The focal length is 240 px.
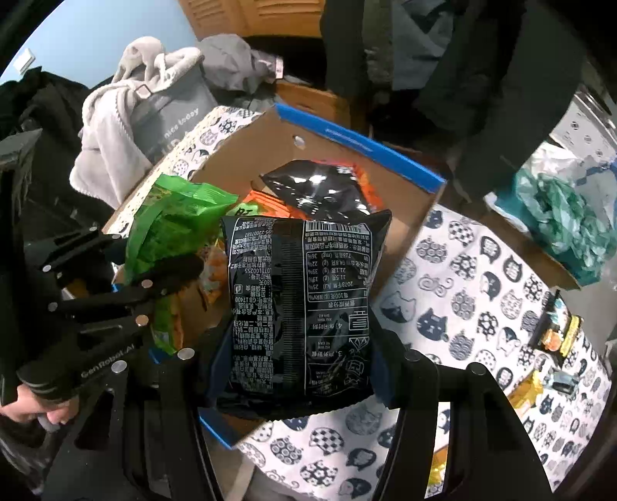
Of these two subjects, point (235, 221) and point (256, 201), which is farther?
point (256, 201)

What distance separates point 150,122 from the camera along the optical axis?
382 millimetres

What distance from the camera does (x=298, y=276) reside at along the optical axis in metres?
0.096

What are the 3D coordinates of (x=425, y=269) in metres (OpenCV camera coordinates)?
(0.156, 0.025, 0.263)

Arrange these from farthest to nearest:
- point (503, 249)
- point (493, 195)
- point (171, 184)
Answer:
point (493, 195) → point (503, 249) → point (171, 184)

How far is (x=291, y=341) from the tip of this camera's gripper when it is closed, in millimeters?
39

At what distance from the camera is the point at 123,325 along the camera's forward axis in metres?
0.085

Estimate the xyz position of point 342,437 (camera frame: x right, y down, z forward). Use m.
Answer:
(0.049, 0.210, 0.202)

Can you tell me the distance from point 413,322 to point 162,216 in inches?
10.26

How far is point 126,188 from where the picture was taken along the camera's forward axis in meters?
0.393

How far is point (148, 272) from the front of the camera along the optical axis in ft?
0.401

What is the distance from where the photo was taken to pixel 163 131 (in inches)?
16.53

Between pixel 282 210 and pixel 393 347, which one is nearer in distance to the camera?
pixel 393 347

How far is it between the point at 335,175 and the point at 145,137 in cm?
45.5

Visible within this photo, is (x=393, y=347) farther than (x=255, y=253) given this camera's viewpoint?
No

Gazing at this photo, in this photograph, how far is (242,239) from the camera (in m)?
0.107

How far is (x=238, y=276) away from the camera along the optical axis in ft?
0.331

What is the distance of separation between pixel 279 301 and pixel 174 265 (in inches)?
3.26

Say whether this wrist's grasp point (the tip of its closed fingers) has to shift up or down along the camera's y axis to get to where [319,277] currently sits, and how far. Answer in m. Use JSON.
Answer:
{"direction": "up", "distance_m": 0.025}

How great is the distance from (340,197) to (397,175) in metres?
0.087

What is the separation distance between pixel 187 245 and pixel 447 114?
0.532 metres

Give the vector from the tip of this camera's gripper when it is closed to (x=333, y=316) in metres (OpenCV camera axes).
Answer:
(0.013, -0.009, -0.037)

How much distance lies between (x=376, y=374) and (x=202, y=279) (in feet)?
0.792

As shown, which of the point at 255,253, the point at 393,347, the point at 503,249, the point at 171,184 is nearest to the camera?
the point at 393,347

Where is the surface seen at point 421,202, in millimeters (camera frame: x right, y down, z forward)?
(129, -50, 225)

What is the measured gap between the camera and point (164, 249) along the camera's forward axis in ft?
0.440

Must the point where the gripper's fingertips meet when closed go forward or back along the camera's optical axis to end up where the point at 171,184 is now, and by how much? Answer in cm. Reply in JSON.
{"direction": "forward", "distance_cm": 2.9}
